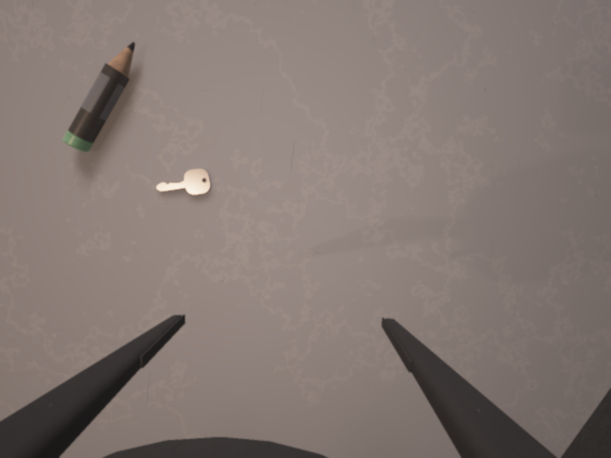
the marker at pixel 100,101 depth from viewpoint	206 millimetres
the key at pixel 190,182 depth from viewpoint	224 millimetres
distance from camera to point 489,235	240 millimetres
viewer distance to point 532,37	228 millimetres
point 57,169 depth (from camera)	223 millimetres
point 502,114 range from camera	232 millimetres
